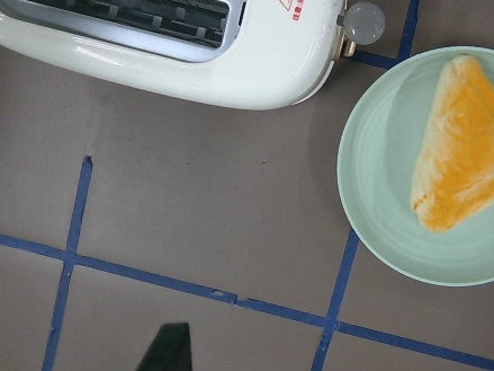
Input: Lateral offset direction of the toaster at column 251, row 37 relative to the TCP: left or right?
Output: left
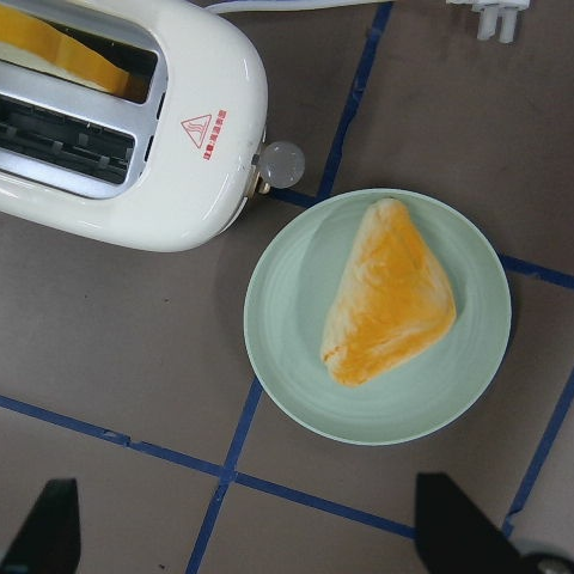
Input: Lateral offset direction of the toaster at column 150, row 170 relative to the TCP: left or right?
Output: left
